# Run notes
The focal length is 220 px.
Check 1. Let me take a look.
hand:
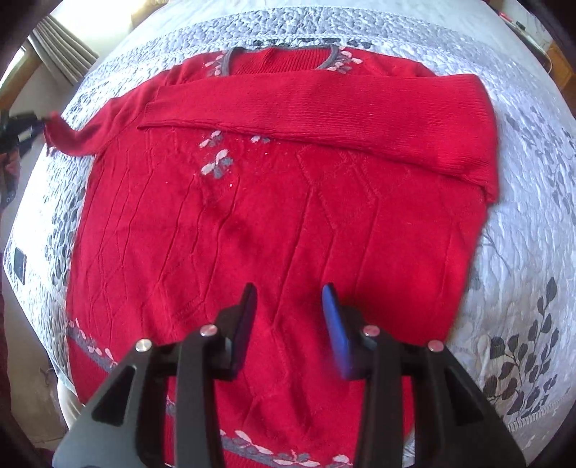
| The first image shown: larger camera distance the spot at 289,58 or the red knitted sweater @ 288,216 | the spot at 289,58 |
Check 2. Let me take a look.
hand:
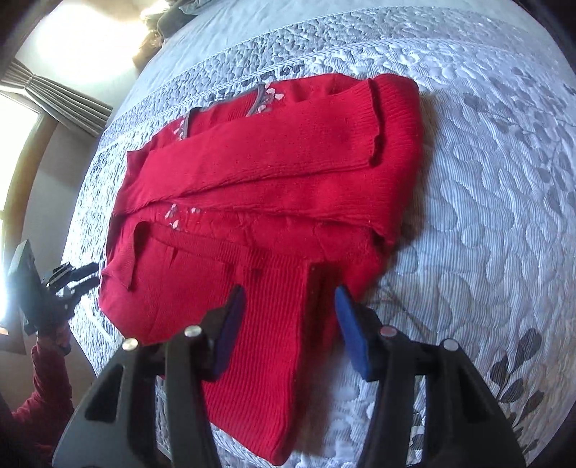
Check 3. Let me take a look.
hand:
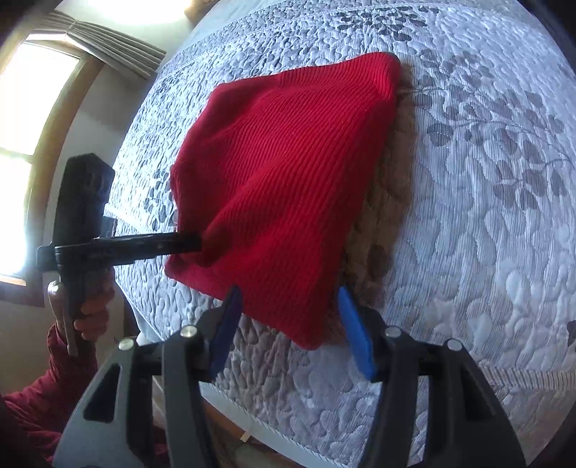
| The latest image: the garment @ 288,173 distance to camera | 6.0 inches |
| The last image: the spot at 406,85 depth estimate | 6.5 inches |
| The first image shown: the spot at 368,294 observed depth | 5.3 inches |
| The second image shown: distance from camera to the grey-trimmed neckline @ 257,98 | 9.6 inches |
